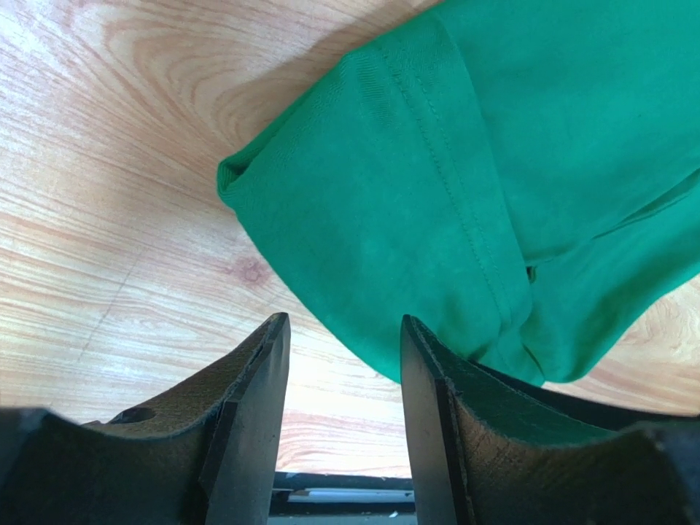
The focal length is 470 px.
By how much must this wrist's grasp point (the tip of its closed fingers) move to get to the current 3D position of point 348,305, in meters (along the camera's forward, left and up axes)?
(0.039, -0.001, 0.003)

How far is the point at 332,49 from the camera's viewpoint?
148mm

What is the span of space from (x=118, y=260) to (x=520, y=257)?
0.546 ft

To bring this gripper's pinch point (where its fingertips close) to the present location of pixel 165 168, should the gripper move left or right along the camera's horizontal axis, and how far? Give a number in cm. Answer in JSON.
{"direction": "left", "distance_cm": 5.7}

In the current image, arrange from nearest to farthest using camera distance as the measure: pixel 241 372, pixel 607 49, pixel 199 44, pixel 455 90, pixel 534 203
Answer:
pixel 241 372
pixel 199 44
pixel 455 90
pixel 607 49
pixel 534 203

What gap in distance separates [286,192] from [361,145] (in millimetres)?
30

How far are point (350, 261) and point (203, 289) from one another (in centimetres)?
5.6

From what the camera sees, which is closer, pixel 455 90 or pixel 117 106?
pixel 117 106

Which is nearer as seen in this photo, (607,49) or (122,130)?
(122,130)

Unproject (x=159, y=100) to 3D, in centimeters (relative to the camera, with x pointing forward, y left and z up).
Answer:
(13.7, 5.6, 4.7)

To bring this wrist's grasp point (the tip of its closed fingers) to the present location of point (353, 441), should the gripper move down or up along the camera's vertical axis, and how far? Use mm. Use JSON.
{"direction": "down", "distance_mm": 84}

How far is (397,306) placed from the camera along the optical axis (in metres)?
0.20

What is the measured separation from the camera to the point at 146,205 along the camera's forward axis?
0.15 meters

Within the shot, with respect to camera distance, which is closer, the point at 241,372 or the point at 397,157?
the point at 241,372

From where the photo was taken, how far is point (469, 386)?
0.297 ft

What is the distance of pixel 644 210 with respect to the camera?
9.61 inches

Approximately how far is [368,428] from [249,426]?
20.3 cm

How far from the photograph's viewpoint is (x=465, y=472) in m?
0.07

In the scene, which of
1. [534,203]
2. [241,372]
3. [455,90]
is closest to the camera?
[241,372]

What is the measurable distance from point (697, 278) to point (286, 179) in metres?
0.31

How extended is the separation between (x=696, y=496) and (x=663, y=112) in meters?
0.23

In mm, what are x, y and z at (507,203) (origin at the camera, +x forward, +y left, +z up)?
(205, -68, 26)

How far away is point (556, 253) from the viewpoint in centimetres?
23.0

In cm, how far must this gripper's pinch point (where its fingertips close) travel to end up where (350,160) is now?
5.7

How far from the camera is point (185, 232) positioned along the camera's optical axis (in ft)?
0.54

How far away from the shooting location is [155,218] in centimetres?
15.7

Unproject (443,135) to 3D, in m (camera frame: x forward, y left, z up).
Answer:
(0.172, -0.034, 0.046)
